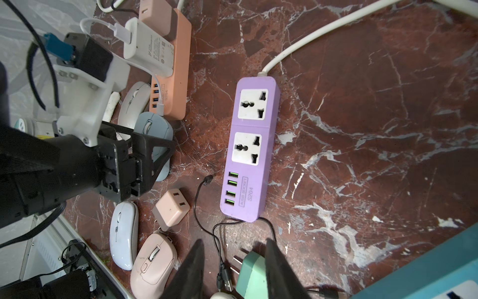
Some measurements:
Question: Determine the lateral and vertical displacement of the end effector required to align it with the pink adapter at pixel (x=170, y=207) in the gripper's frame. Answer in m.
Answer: left by 0.093 m and down by 0.092 m

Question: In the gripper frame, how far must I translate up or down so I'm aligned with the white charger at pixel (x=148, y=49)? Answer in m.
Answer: up by 0.100 m

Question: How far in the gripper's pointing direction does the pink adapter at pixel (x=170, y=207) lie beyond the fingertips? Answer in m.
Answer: 0.123 m

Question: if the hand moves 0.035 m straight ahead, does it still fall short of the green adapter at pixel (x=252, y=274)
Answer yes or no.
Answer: yes

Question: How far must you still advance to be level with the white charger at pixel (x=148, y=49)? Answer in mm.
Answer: 187 mm

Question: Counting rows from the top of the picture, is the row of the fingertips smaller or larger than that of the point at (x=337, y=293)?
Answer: smaller

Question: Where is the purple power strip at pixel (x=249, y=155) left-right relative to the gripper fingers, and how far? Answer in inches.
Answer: right by 0.7 in

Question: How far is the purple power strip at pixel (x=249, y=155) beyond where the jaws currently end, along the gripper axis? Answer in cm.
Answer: 11.3 cm

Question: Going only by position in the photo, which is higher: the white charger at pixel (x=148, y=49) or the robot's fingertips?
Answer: the white charger at pixel (x=148, y=49)

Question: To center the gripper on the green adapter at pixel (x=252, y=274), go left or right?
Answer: right

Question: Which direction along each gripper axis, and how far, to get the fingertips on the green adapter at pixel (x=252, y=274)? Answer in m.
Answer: right by 0.021 m, down by 0.113 m and forward by 0.049 m

